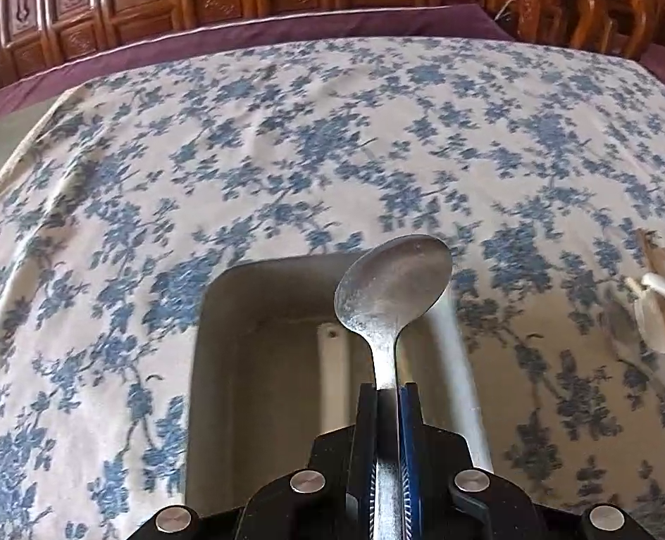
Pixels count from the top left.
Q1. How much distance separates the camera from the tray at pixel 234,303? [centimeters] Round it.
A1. Roughly 23 centimeters from the viewpoint.

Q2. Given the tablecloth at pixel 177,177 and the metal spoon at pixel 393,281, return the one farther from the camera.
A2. Farther: the tablecloth

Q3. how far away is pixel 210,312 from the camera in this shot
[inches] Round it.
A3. Maybe 8 inches.

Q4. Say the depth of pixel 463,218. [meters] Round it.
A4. Pixel 463,218 sits about 0.32 meters away.

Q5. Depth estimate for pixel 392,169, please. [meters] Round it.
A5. Looks like 0.36 meters.

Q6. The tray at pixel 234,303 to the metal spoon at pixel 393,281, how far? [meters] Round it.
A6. It's about 0.10 meters.

